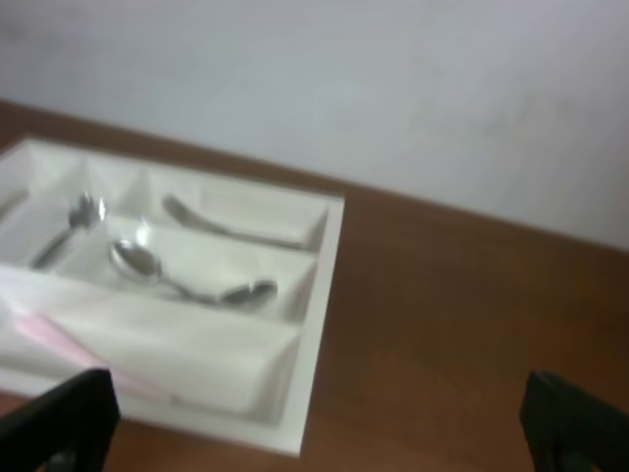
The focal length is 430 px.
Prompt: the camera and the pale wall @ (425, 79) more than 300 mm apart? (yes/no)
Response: yes

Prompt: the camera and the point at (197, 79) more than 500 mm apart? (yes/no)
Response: yes

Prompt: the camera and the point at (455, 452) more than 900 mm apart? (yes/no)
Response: no

